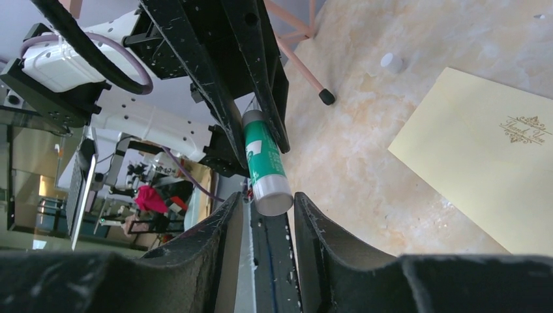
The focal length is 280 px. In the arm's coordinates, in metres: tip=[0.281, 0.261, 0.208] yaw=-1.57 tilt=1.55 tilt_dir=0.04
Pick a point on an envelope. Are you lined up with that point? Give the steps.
Envelope: pixel (473, 143)
Where the gripper would land if it went straight down: (269, 197)
Offset right in the picture ~ 0.048 m
Offset up in the picture ~ 0.094 m
Picture right, in the arm's axes = (cos(yaw), sin(yaw)) = (cos(-1.57), sin(-1.57)) = (0.001, -1.000)
Picture up, in the arm's axes = (-sin(yaw), cos(yaw)) = (1.000, 0.001)
Move = offset right * picture right + offset up * picture up = 0.048 * (0.001, -1.000) + 0.094 * (1.000, 0.001) = (0.094, -0.048) m
Goal = tip + move = (0.281, 0.261) + (0.094, -0.048) = (0.375, 0.213) m
Length of the move = sqrt(0.094**2 + (-0.048)**2) = 0.106 m
Lined up (within 0.02 m)? 0.106 >= 0.02, so no
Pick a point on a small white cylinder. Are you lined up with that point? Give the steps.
Small white cylinder: pixel (390, 62)
Where the gripper would land if it went straight down: (269, 197)
Offset right in the picture ~ 0.017 m
Offset up in the picture ~ 0.243 m
Picture right, in the arm's axes = (cos(yaw), sin(yaw)) = (cos(-1.57), sin(-1.57)) = (0.001, -1.000)
Picture up, in the arm's axes = (-sin(yaw), cos(yaw)) = (1.000, 0.001)
Move = offset right * picture right + offset up * picture up = 0.017 * (0.001, -1.000) + 0.243 * (1.000, 0.001) = (0.243, -0.017) m
Goal = tip + move = (0.281, 0.261) + (0.243, -0.017) = (0.524, 0.244) m
Length of the move = sqrt(0.243**2 + (-0.017)**2) = 0.244 m
Lined up (within 0.02 m)? 0.244 >= 0.02, so no
